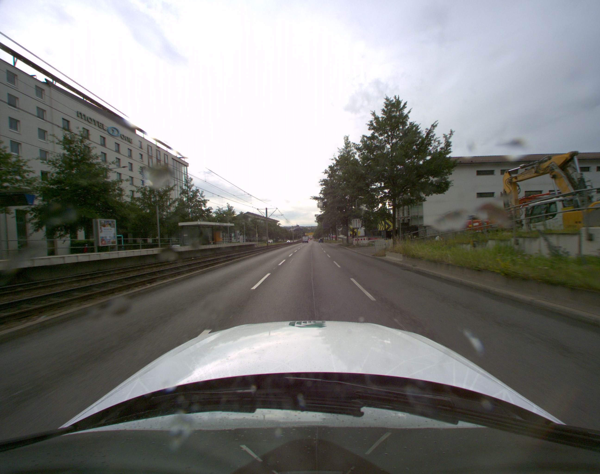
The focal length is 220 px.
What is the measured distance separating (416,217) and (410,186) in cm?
2238

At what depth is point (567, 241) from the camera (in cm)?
637

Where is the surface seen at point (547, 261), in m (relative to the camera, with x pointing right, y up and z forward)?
(6.06, -0.64, 5.60)

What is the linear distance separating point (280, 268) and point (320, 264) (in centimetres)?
255

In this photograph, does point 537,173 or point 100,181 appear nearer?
point 537,173

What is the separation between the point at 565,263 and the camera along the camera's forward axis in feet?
16.7

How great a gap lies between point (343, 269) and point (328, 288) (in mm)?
3905

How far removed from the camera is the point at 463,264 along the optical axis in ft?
25.8

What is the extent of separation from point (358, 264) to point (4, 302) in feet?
42.6

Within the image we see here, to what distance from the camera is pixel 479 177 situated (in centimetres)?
3332

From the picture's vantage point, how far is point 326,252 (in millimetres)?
21882

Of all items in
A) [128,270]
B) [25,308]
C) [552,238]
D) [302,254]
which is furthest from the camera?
[302,254]

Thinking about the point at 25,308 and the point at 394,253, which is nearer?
the point at 25,308

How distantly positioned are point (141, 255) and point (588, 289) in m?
20.9

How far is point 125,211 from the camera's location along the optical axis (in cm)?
2655

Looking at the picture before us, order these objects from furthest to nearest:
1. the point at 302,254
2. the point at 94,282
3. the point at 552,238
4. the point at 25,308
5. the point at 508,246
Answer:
the point at 302,254, the point at 94,282, the point at 508,246, the point at 552,238, the point at 25,308

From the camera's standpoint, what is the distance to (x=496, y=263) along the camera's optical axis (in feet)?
20.8

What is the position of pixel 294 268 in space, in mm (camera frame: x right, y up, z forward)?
(-469, -1593, 11100)

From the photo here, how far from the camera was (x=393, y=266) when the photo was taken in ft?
36.7

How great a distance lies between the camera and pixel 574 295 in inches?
178

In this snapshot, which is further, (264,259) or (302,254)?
(302,254)

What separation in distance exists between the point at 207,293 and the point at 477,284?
7.70 meters

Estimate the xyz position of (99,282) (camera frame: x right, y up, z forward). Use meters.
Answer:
(-8.64, -1.94, 9.47)
